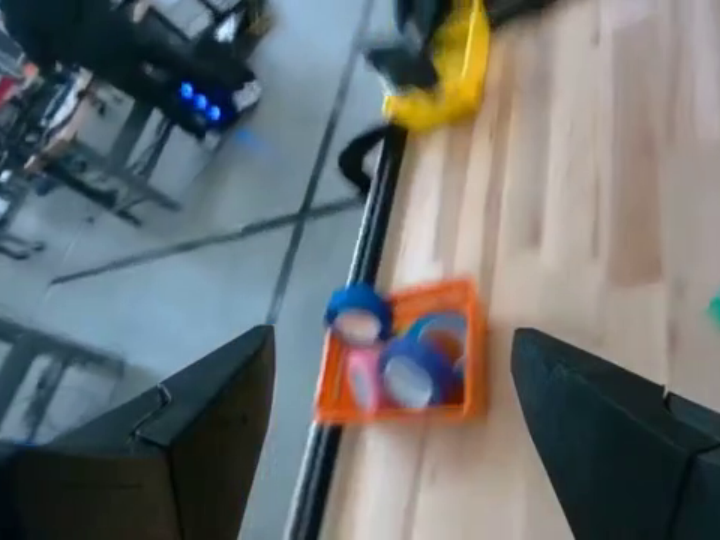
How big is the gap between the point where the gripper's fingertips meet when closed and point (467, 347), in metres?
0.267

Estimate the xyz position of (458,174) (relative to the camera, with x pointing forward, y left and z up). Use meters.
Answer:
(0.538, -0.108, 0.105)

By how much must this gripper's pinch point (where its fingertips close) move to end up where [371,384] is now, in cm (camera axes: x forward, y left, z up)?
(29.9, -0.1, -7.7)

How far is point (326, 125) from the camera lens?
8.508 ft

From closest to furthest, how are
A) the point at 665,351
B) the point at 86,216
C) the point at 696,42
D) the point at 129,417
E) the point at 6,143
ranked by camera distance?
1. the point at 129,417
2. the point at 665,351
3. the point at 696,42
4. the point at 6,143
5. the point at 86,216

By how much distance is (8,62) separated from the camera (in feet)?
12.299

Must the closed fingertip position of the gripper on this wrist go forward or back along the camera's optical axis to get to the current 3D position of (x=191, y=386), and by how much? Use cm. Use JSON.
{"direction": "back", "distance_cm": 3.4}

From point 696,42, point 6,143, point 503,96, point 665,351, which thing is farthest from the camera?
point 6,143

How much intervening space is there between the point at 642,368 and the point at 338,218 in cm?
183.7

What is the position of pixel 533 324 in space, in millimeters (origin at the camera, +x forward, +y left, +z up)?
(399, -142, -45)

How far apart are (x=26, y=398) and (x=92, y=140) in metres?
1.751

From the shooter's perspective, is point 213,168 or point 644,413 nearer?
point 644,413

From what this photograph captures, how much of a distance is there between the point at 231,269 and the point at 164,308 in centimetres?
60.4

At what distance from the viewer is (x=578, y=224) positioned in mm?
416

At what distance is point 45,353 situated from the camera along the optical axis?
2621 mm

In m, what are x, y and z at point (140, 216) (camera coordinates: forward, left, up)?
(3.814, 1.743, 0.422)

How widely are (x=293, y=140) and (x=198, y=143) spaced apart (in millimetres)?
1217

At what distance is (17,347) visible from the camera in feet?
8.082

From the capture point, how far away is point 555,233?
1.397 feet

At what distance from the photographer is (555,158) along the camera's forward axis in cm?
46.4

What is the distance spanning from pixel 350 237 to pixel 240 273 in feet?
2.390

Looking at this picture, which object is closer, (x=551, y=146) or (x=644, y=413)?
(x=644, y=413)

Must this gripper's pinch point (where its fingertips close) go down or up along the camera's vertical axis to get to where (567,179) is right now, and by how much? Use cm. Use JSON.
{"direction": "up", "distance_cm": 10.3}

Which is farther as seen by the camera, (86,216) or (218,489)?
(86,216)

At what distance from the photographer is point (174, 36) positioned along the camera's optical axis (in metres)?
3.598

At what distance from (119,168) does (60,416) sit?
1.572 metres

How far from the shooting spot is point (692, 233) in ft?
1.159
